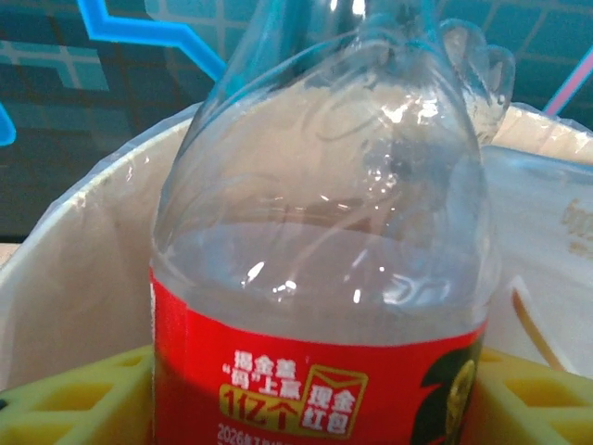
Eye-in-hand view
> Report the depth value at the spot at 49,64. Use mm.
265 mm.
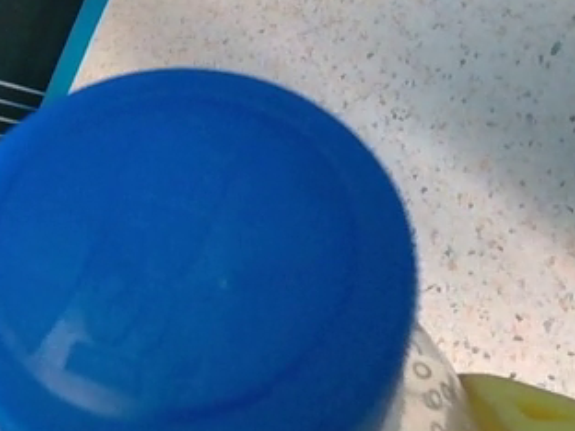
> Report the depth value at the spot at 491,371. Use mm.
286 mm.
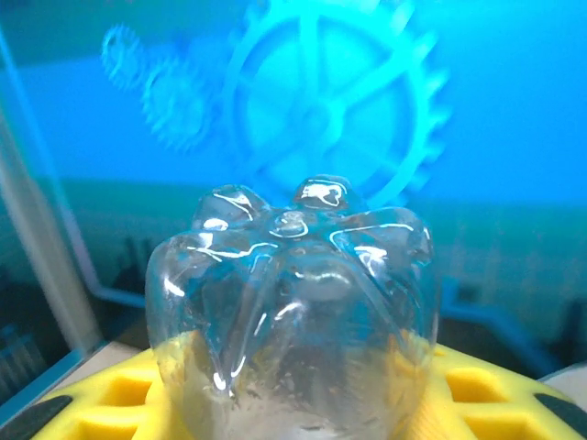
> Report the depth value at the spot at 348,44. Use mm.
379 mm.
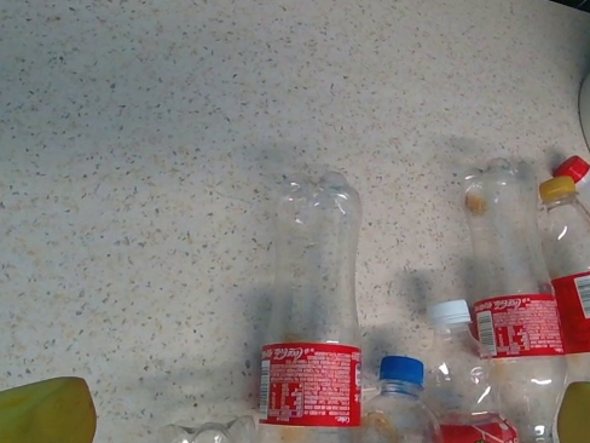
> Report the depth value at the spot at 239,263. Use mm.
332 mm.
